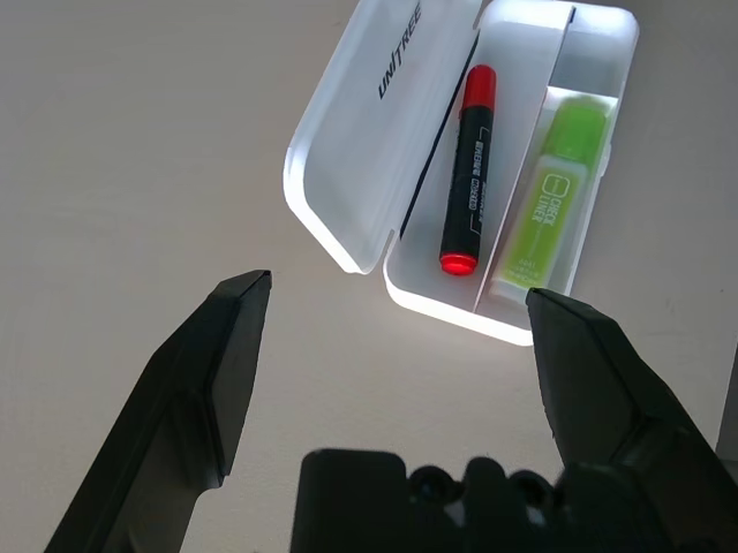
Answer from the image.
Give your best guess for how wide the marker @ x=468, y=173 is. I need it in cm. Format: JSON
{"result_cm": 1.7}
how far away is the marker @ x=468, y=173 from the camera in this shot
I need it in cm. Format: JSON
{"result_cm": 22.7}
